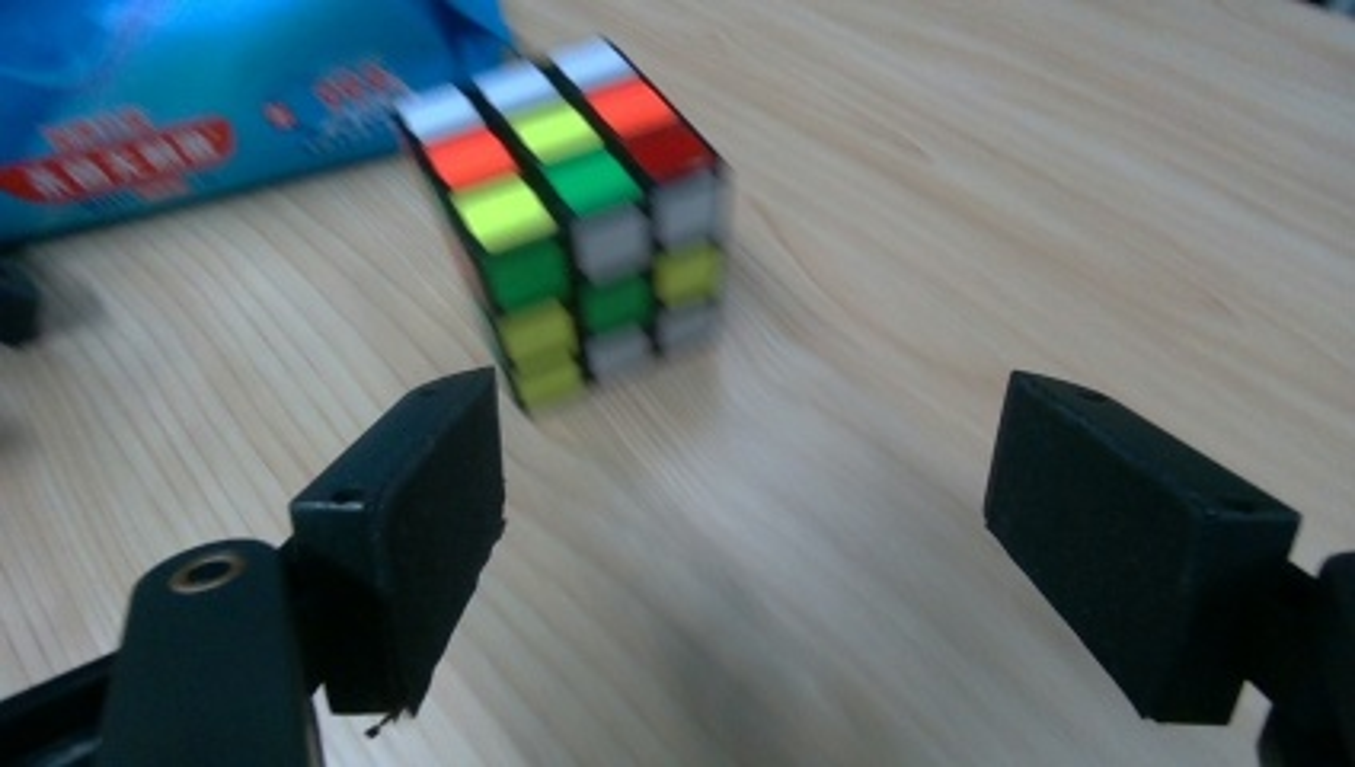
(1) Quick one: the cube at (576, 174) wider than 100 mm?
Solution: No.
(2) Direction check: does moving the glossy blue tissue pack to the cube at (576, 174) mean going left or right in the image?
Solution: right
